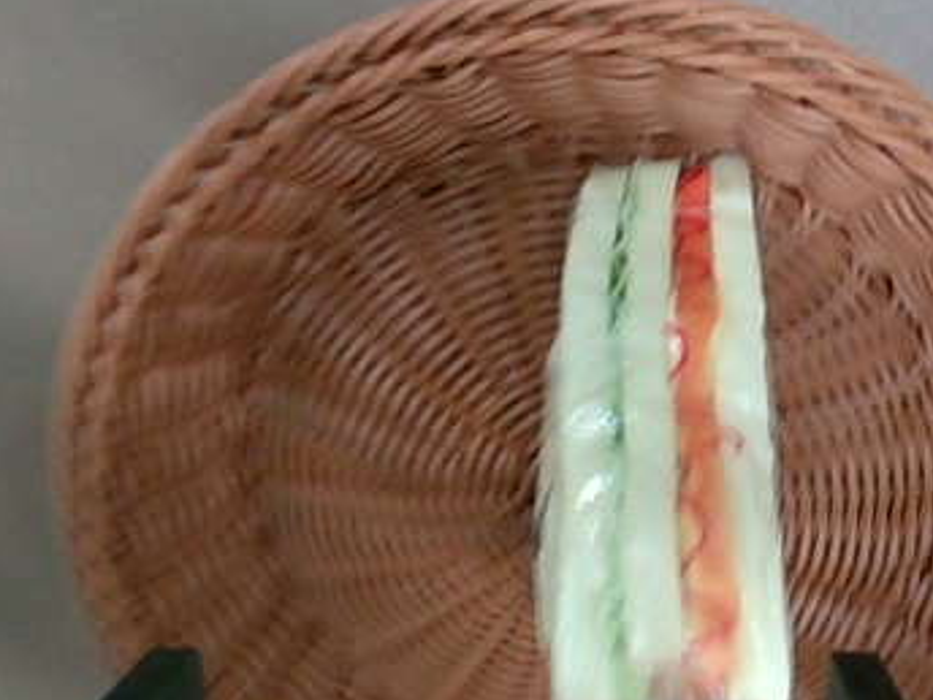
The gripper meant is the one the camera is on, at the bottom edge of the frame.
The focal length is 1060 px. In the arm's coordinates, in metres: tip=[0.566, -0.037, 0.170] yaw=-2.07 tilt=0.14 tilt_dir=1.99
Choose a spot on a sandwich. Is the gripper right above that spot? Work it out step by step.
Sandwich: pixel (660, 465)
Spot straight below the gripper: (575, 463)
Error right in the picture ≈ 0.020 m
Error up in the picture ≈ 0.001 m
Picture right, in the arm's axes = (cos(yaw), sin(yaw)) = (cos(-2.07), sin(-2.07)) = (-0.479, -0.878)
Picture up, in the arm's axes = (-sin(yaw), cos(yaw)) = (0.878, -0.479)
Move = error right × picture right + error up × picture up = 0.020 × (-0.479, -0.878) + 0.001 × (0.878, -0.479) = (-0.009, -0.018) m
Target = tip + move = (0.566, -0.037) + (-0.009, -0.018) = (0.557, -0.055) m
Length of the move = √((-0.009)² + (-0.018)²) = 0.02012 m
Lined up (within 0.02 m)? 0.02012 ≥ 0.02, so no
